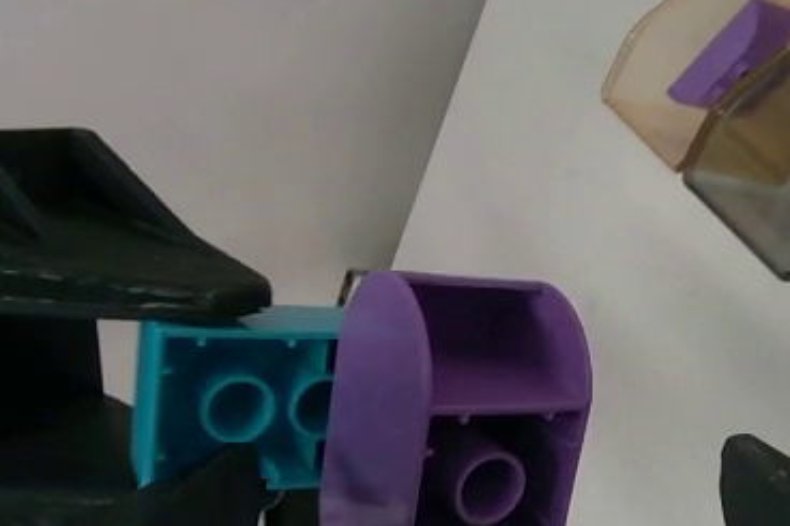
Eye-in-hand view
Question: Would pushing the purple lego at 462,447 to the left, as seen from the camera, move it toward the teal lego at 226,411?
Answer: Yes.

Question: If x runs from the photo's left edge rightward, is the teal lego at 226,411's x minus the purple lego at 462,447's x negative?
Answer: Yes.

